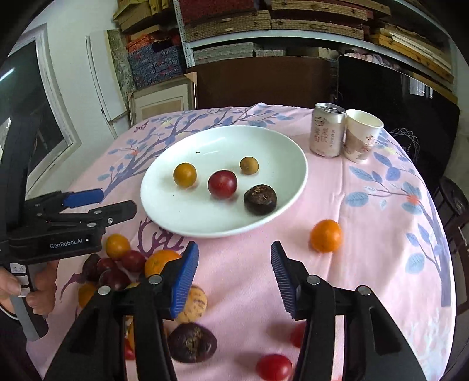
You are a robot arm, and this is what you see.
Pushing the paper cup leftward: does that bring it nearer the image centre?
Yes.
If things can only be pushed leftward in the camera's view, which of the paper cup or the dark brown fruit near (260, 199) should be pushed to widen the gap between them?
The dark brown fruit.
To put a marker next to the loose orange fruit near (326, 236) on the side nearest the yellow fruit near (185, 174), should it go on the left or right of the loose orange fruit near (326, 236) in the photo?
Left.
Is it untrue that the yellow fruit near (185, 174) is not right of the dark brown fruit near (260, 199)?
No.
